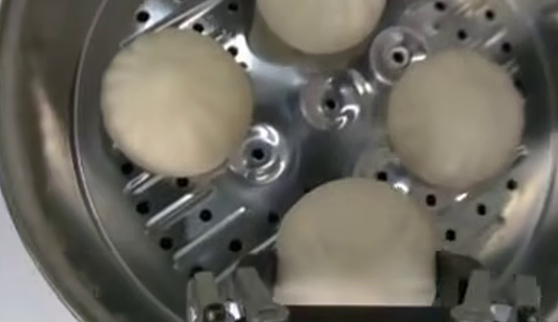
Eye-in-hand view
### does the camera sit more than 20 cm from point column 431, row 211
yes

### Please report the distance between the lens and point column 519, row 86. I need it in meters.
0.265 m

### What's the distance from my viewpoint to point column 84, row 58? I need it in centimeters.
27.1 cm

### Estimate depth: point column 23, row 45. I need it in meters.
0.217 m

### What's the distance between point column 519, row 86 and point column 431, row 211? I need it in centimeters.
9.1 cm

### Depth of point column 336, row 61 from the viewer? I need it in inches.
10.9 in

